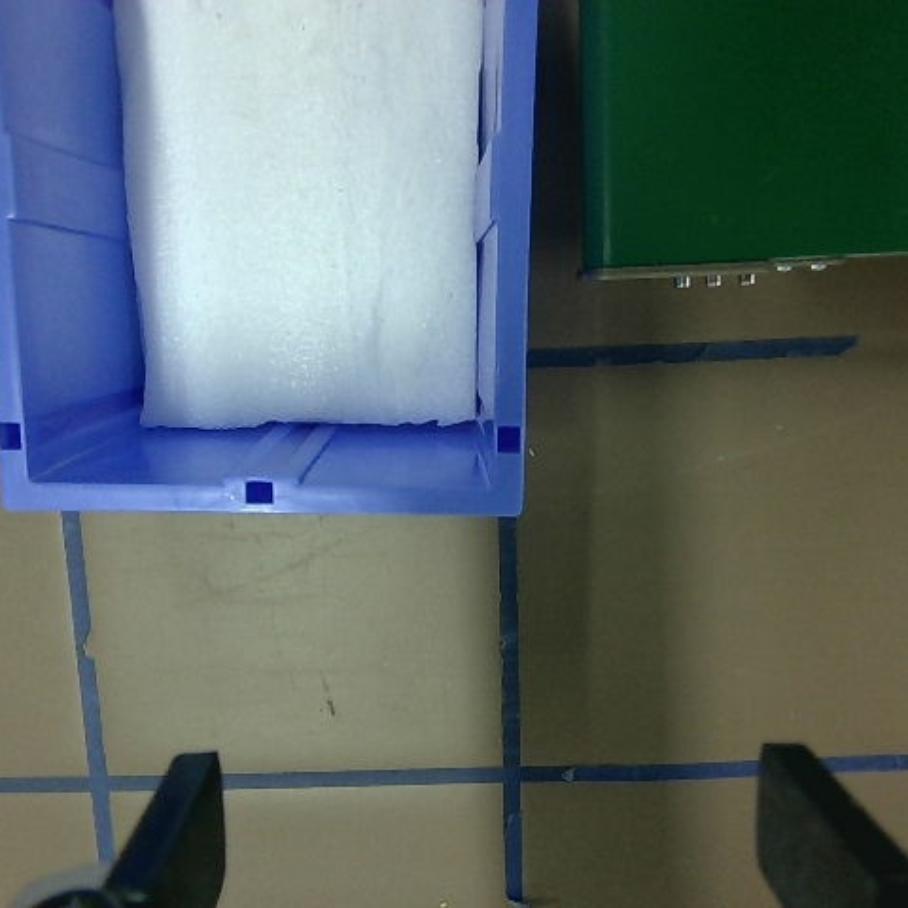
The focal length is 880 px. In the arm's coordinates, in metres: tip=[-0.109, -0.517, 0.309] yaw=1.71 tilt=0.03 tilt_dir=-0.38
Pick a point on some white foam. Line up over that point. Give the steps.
White foam: at (303, 131)
Going straight down, the gripper lands at: (450, 483)
Error right in the image ≈ -0.066 m
Error up in the image ≈ 0.177 m
Image right, in the arm's axes = (cos(yaw), sin(yaw)) = (cos(1.71), sin(1.71)) = (-0.139, 0.990)
Image up, in the arm's axes = (-sin(yaw), cos(yaw)) = (-0.990, -0.139)
Move = error right × image right + error up × image up = -0.066 × (-0.139, 0.990) + 0.177 × (-0.990, -0.139) = (-0.166, -0.090) m
Target = tip + move = (-0.109, -0.517) + (-0.166, -0.090) = (-0.275, -0.607) m
Length of the move = √((-0.166)² + (-0.090)²) = 0.189 m
Lined up before the move (within 0.02 m)? 0.189 ≥ 0.02, so no
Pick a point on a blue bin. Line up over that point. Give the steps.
Blue bin: at (76, 453)
Going straight down, the gripper lands at: (450, 483)
Error right in the image ≈ -0.160 m
Error up in the image ≈ 0.035 m
Image right, in the arm's axes = (cos(yaw), sin(yaw)) = (cos(1.71), sin(1.71)) = (-0.139, 0.990)
Image up, in the arm's axes = (-sin(yaw), cos(yaw)) = (-0.990, -0.139)
Move = error right × image right + error up × image up = -0.160 × (-0.139, 0.990) + 0.035 × (-0.990, -0.139) = (-0.012, -0.163) m
Target = tip + move = (-0.109, -0.517) + (-0.012, -0.163) = (-0.121, -0.680) m
Length of the move = √((-0.012)² + (-0.163)²) = 0.163 m
Lined up before the move (within 0.02 m)? 0.163 ≥ 0.02, so no
